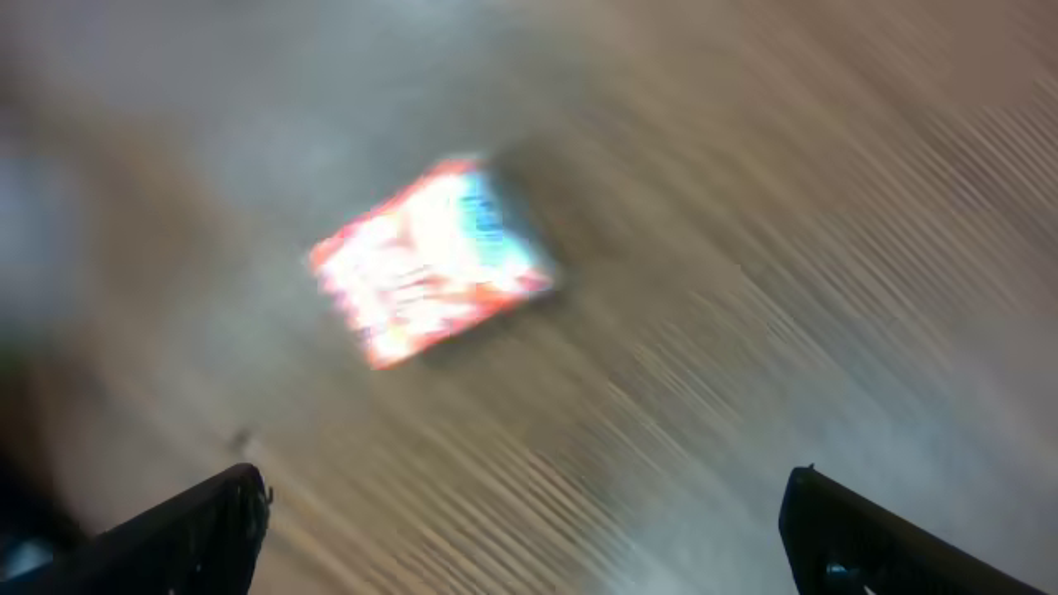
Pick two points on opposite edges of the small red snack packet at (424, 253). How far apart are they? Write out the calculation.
Physical size ~ 4.9 cm
Opposite edges: (390, 200), (470, 326)
Apparent size = sqrt((470 - 390)**2 + (326 - 200)**2) = 149 px
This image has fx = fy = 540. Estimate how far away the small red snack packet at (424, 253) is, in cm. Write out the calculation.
Distance = focal length * physical size / apparent size = 540 * 4.9 / 149 = 17.8 cm
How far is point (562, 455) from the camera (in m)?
0.23
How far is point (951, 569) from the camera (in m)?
0.06
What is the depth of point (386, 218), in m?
0.18
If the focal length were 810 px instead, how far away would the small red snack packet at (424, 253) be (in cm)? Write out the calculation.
Distance = focal length * physical size / apparent size = 810 * 4.9 / 149 = 26.6 cm
